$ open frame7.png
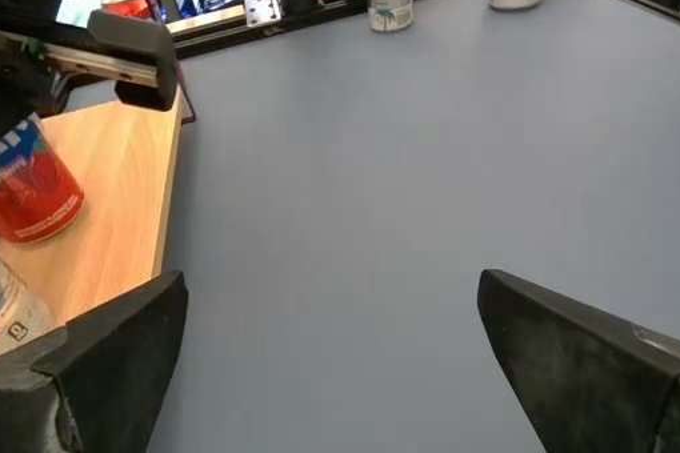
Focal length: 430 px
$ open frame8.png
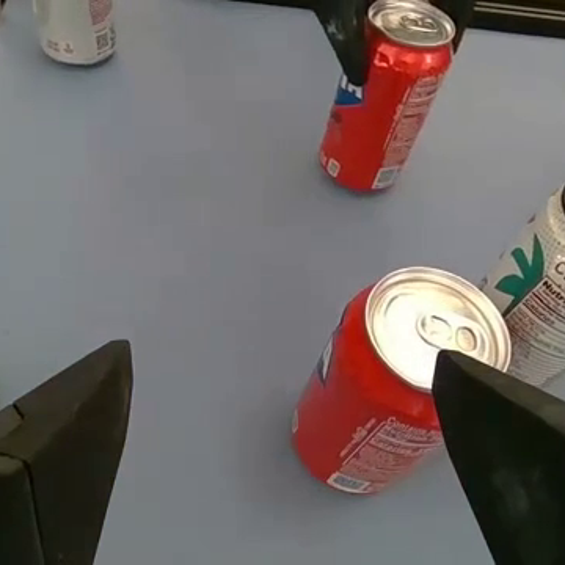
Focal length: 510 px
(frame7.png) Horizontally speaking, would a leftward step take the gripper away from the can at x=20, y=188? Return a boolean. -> False
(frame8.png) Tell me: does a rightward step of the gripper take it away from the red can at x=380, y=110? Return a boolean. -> False
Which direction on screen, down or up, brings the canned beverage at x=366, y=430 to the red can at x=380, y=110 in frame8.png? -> up
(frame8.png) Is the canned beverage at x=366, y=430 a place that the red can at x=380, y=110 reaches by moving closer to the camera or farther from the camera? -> closer
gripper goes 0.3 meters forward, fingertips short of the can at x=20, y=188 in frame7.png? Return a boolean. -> False
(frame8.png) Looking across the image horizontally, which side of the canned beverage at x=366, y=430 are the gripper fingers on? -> left
